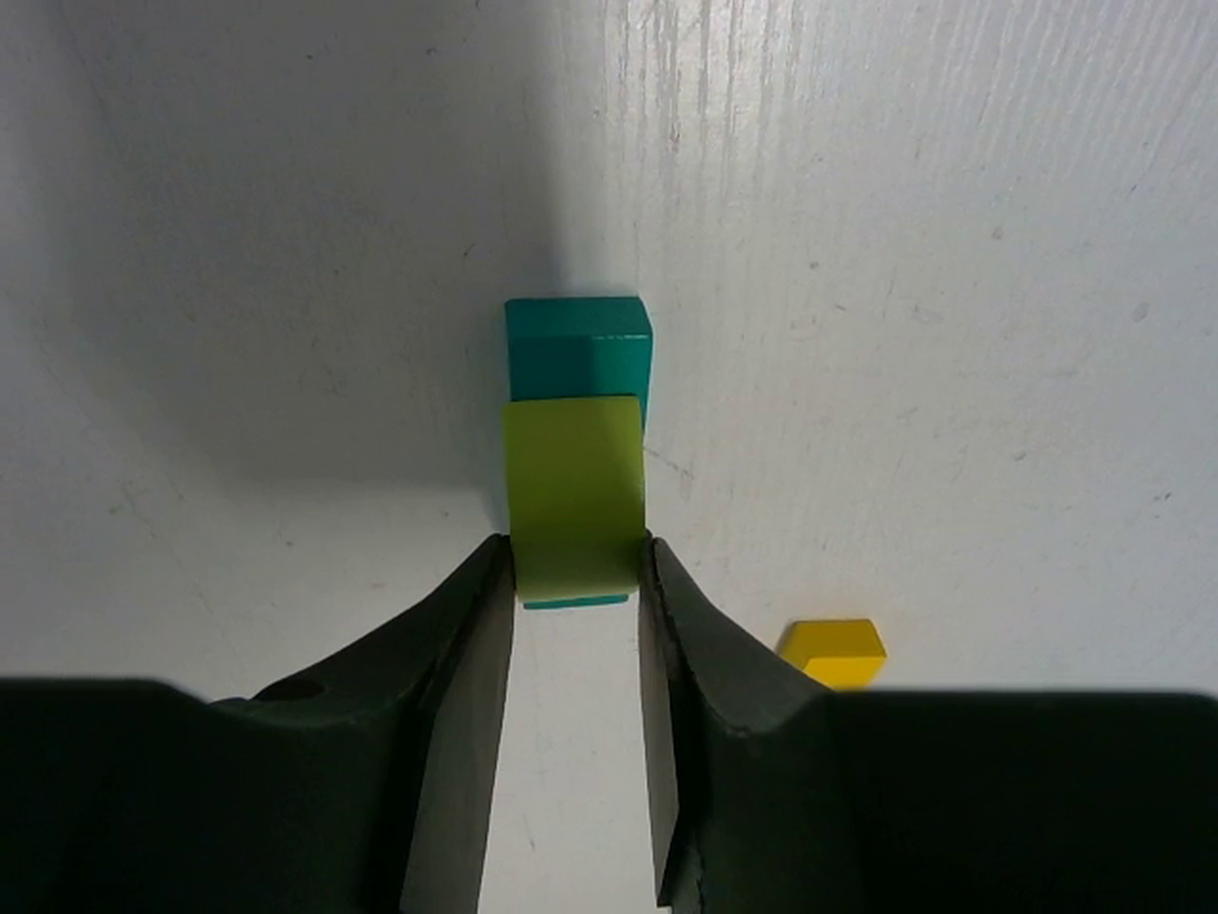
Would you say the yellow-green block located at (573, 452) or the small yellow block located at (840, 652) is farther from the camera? the small yellow block
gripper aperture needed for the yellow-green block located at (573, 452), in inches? ~1.0 inches
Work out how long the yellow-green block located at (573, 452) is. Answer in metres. ~0.038 metres
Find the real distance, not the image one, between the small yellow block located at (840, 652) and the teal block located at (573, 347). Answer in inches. ~5.2 inches
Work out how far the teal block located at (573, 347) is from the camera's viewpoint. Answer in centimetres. ~12.8 centimetres
